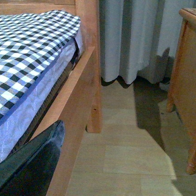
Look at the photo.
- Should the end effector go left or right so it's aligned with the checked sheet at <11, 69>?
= left
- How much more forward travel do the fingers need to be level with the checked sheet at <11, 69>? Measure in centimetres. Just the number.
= 14.0
